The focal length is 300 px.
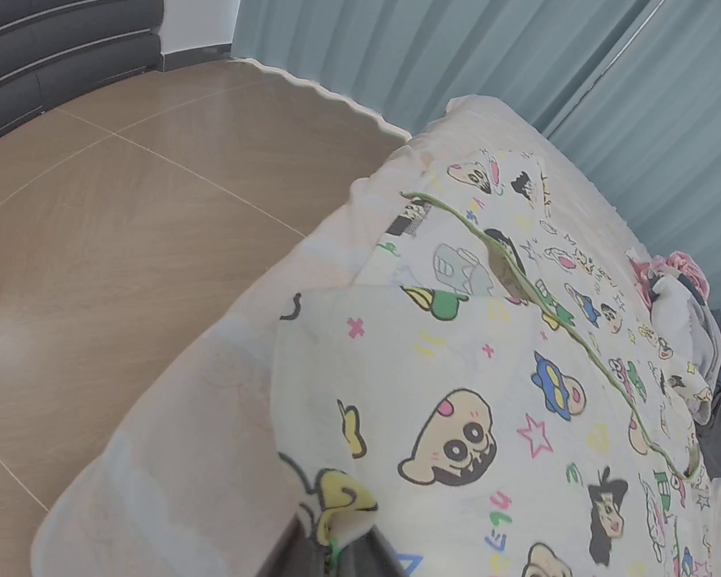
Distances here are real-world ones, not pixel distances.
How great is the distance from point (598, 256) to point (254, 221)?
740 mm

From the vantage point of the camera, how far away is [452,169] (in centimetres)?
26.7

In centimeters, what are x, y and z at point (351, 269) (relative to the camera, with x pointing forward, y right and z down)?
(16.6, -0.5, -1.1)

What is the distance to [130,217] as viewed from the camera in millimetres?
602

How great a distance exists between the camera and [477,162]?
0.957 feet

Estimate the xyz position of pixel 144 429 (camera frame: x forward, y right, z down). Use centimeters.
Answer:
(8.7, -8.2, 5.1)

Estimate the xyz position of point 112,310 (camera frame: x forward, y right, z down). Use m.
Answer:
(0.464, -0.478, 0.024)

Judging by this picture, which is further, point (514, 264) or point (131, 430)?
point (514, 264)

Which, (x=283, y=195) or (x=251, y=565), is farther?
(x=283, y=195)

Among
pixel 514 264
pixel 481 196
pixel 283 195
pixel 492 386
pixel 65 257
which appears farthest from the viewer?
pixel 283 195

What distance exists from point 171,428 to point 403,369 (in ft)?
0.293

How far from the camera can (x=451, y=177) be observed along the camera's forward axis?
256 mm

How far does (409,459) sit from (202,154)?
1.022 m

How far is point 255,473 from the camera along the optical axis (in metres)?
0.083

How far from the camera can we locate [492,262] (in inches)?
8.00

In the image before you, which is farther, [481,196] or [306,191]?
[306,191]

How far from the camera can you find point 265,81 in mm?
1358

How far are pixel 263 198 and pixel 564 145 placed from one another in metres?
1.311

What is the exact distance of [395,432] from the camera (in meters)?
0.090

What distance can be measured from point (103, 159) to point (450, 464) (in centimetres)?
108.1

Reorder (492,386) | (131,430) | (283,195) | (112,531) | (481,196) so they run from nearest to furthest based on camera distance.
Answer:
1. (112,531)
2. (131,430)
3. (492,386)
4. (481,196)
5. (283,195)

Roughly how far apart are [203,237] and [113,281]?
226 mm

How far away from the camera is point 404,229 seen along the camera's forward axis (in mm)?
197
